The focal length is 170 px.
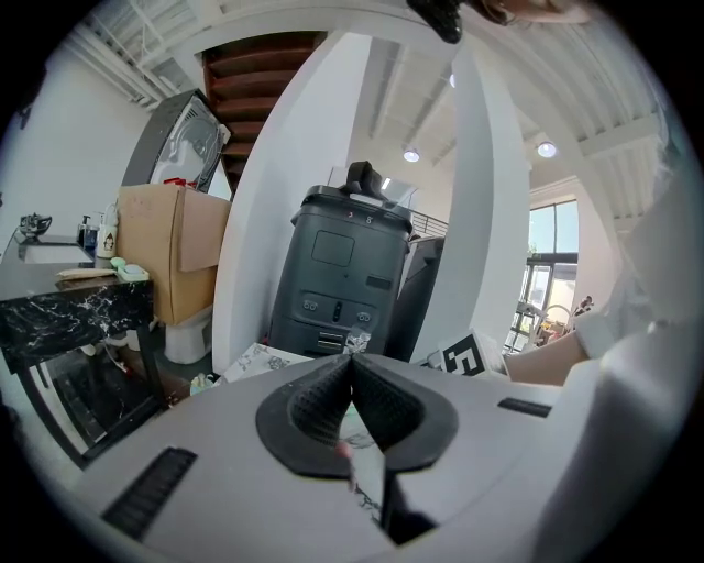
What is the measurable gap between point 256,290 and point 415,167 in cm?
603.8

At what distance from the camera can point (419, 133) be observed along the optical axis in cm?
409.9

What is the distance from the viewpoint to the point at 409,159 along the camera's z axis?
15.054 feet

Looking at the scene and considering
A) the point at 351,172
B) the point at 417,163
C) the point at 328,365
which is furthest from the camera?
the point at 417,163

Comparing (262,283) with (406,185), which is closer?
(262,283)

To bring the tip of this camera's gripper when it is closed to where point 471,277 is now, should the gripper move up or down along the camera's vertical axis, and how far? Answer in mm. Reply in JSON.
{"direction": "up", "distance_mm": 52}

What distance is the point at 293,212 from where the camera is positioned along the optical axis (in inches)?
38.66

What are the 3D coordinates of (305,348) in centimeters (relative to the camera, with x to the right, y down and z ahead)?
(-18.7, 30.4, 66.6)

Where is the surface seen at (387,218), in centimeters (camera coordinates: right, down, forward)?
(16.2, -24.8, 66.6)

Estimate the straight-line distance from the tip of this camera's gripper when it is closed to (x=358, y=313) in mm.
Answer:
582

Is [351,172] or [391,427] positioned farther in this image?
[351,172]

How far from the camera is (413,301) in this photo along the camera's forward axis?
3.238ft

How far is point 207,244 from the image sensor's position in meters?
0.474

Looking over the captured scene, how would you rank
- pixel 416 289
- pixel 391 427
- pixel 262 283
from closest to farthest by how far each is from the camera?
pixel 391 427, pixel 262 283, pixel 416 289

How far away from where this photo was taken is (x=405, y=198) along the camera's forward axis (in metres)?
5.285

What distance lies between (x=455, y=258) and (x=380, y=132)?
19.339 ft

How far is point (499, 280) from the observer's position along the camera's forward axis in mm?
385

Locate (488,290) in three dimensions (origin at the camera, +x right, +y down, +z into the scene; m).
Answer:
(0.392, 0.038, 0.385)

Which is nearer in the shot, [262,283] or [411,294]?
[262,283]

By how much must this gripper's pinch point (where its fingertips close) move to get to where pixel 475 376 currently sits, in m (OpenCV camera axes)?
(0.129, 0.054, 0.028)

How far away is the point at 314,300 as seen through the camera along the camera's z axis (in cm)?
66.1

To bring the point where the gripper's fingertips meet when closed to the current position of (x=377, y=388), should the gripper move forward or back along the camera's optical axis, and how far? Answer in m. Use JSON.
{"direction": "back", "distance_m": 0.031}

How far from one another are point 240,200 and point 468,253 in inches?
32.55

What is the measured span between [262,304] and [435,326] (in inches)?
33.15

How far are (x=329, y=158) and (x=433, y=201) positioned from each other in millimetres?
5022

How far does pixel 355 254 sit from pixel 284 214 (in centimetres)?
50.4

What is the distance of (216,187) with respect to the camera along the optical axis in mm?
1757
